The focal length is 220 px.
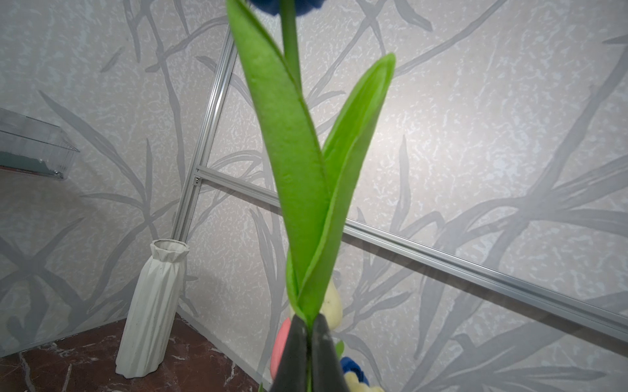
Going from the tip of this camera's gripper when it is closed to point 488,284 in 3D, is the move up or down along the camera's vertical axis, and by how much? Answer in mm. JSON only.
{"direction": "down", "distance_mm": 79}

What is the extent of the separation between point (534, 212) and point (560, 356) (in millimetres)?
207

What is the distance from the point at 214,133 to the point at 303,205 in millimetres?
714

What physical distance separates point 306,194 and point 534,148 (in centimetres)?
49.7

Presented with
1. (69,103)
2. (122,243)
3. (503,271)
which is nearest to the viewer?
(503,271)

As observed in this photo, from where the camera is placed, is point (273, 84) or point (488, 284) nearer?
point (273, 84)

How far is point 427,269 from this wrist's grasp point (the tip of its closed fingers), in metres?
0.412

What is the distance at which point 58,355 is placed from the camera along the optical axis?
421mm

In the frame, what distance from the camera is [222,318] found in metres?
0.616

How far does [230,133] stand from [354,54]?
1.322ft

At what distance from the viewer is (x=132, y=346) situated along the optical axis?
1.374 ft

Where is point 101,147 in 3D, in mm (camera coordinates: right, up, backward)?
(-464, 106, -501)

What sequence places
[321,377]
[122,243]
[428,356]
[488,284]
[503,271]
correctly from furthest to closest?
[122,243] → [428,356] → [503,271] → [488,284] → [321,377]

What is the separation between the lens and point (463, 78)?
428 millimetres

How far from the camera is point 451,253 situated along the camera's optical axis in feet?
1.343

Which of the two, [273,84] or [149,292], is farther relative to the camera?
[149,292]

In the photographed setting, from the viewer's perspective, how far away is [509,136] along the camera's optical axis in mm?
391

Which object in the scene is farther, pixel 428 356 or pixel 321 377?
pixel 428 356

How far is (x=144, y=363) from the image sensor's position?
426mm

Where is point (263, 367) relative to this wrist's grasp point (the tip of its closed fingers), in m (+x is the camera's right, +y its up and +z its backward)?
(-0.104, -0.343, -0.452)

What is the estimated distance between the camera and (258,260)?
0.588m

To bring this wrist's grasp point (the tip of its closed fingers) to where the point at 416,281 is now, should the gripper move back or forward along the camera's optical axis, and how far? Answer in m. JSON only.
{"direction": "forward", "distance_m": 0.336}

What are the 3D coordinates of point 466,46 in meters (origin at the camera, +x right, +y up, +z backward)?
(0.313, 0.275, -0.429)

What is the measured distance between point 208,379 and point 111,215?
17.00 inches

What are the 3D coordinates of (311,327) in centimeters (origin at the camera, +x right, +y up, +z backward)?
(0.2, -4.6, -8.4)

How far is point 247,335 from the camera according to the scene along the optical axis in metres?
0.576

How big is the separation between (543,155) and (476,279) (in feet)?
0.745
